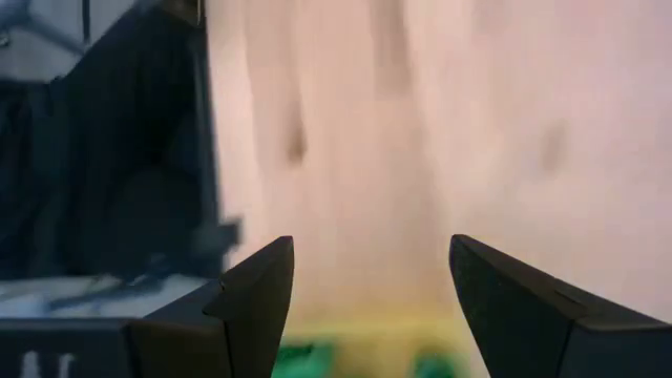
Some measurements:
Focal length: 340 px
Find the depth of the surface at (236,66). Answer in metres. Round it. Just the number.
0.31
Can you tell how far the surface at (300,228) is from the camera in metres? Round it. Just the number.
0.27
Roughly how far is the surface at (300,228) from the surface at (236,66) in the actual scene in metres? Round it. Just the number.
0.16
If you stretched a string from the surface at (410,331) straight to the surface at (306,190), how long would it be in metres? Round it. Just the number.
0.13
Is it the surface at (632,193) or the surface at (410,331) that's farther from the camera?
surface at (410,331)
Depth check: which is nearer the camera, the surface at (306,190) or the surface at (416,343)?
surface at (416,343)
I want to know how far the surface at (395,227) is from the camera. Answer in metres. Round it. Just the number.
0.23
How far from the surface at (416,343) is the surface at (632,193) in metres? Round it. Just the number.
0.15
